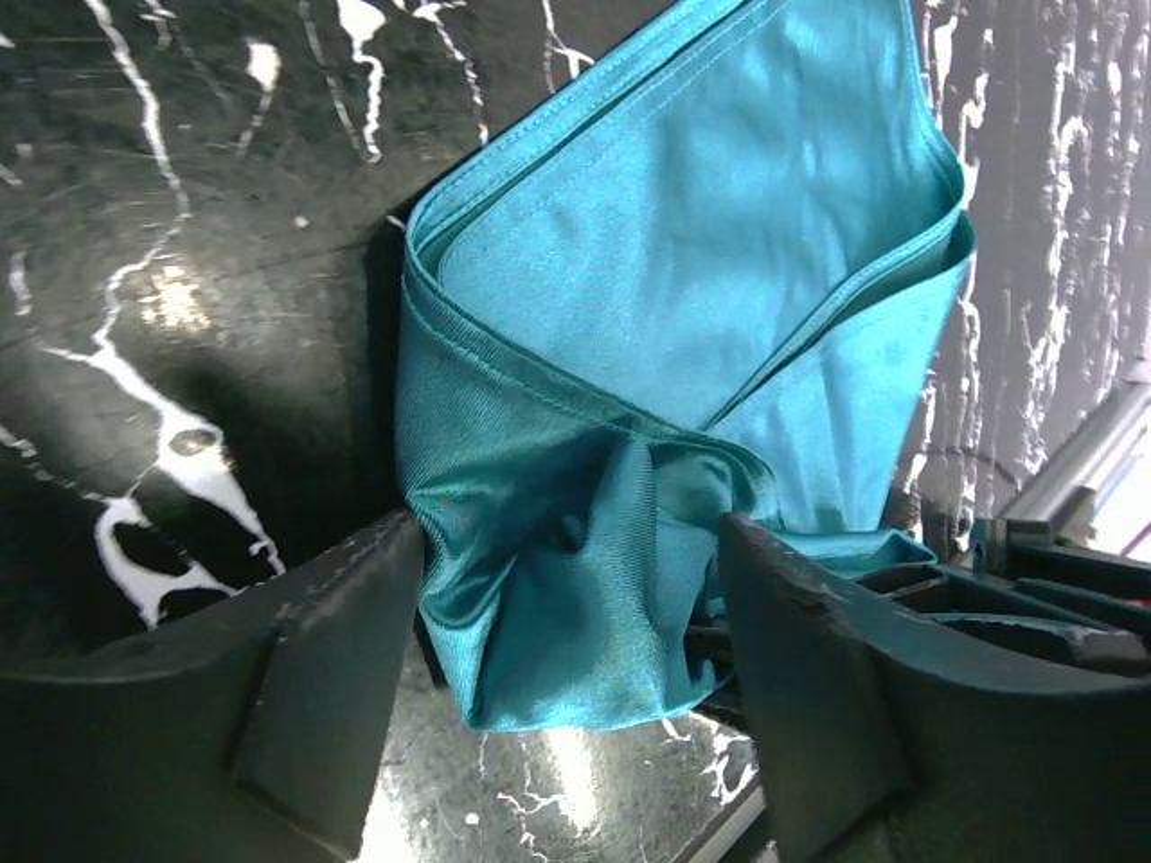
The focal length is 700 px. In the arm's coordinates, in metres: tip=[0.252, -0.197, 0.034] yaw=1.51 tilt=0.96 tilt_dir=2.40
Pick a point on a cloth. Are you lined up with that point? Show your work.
Cloth: pixel (680, 292)
Going straight down, the gripper lands at: (569, 528)
Offset right in the picture ≈ 0.058 m
Offset up in the picture ≈ 0.051 m
Picture right, in the arm's axes = (cos(yaw), sin(yaw)) = (cos(1.51), sin(1.51)) = (0.061, 0.998)
Picture up, in the arm's axes = (-sin(yaw), cos(yaw)) = (-0.998, 0.061)
Move = offset right × picture right + offset up × picture up = 0.058 × (0.061, 0.998) + 0.051 × (-0.998, 0.061) = (-0.047, 0.061) m
Goal = tip + move = (0.252, -0.197) + (-0.047, 0.061) = (0.205, -0.136) m
Length of the move = √((-0.047)² + 0.061²) = 0.077 m
Lined up (within 0.02 m)? 0.077 ≥ 0.02, so no
